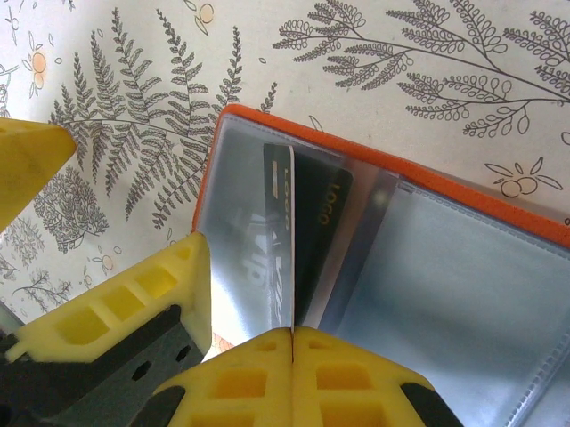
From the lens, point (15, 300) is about 26.7 centimetres away.
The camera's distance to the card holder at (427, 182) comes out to 10.7 centimetres.
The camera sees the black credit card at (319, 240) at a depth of 12.3 centimetres.
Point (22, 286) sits 25.8 centimetres from the camera.
